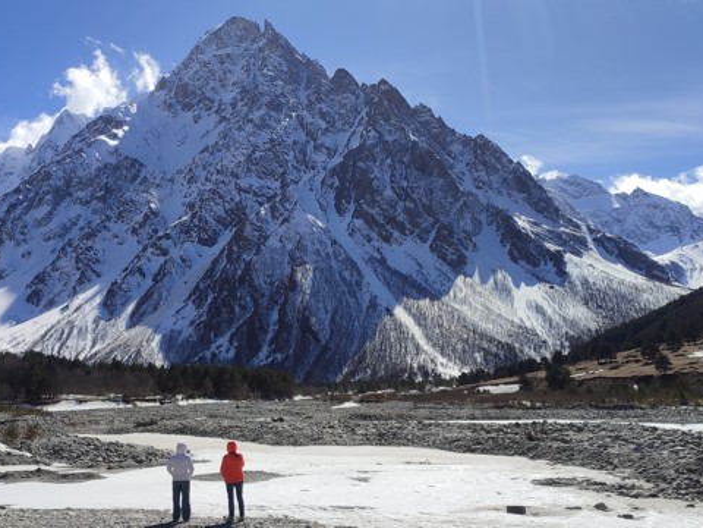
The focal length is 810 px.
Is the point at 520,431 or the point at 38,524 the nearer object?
the point at 38,524

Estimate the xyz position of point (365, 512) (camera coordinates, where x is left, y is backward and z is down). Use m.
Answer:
(-0.40, -25.52, 7.79)

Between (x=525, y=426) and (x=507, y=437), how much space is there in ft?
35.0

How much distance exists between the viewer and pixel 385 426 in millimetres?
65977

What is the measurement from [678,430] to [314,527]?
34044mm

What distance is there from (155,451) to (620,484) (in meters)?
24.7

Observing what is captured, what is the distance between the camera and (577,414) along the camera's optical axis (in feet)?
254

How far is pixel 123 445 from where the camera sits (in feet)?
151

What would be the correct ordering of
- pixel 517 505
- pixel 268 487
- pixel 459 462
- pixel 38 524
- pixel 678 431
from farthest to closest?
pixel 678 431 > pixel 459 462 > pixel 268 487 > pixel 517 505 > pixel 38 524

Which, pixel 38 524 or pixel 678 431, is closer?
pixel 38 524

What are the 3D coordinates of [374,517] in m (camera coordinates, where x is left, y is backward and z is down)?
(-0.65, -24.69, 7.66)

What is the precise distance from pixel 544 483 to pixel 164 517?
15036 millimetres

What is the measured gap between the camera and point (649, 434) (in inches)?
1883

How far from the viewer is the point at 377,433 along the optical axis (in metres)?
58.0

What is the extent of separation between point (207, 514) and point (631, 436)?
30241 millimetres

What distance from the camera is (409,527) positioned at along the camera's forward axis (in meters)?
22.9

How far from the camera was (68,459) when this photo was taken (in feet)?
131

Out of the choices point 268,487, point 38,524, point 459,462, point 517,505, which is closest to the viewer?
point 38,524

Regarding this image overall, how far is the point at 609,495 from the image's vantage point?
29.1 m

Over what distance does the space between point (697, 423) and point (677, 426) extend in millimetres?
3495

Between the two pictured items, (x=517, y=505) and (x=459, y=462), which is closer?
(x=517, y=505)

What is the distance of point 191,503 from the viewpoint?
26882 mm

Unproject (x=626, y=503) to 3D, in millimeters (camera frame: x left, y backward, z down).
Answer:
(-8748, -27093, 7714)
